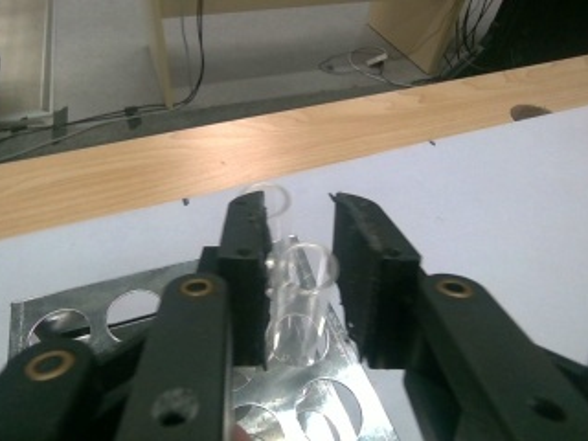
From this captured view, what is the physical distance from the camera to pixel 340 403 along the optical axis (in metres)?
0.11

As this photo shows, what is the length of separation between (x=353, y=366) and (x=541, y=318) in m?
0.17

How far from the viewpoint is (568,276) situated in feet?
0.83

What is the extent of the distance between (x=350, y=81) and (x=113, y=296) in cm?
174.9

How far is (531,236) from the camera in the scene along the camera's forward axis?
27.1cm

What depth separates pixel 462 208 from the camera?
0.28 meters

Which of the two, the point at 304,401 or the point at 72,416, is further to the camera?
the point at 304,401

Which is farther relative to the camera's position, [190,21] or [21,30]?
[21,30]

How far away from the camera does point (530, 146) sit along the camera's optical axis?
0.34 metres

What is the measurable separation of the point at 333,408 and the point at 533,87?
461 millimetres

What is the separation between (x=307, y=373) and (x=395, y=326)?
30mm

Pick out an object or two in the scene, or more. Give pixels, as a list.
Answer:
- rack [76,318]

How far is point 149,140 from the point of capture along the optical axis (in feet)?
1.08

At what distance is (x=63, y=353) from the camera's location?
57 mm

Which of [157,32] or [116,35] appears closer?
[157,32]

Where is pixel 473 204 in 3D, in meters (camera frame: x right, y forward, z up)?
(0.122, 0.285, 0.011)

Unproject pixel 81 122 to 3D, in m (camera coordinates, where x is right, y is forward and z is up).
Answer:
(-0.777, 1.391, 0.360)

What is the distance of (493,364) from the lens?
57 mm
